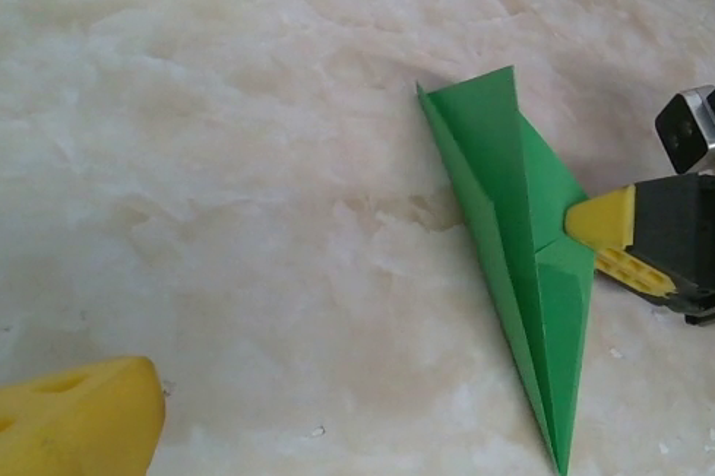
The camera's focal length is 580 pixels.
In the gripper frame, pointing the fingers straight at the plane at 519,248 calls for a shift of 33mm to the right and 74mm down.
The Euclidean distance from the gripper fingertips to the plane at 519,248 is 177mm.
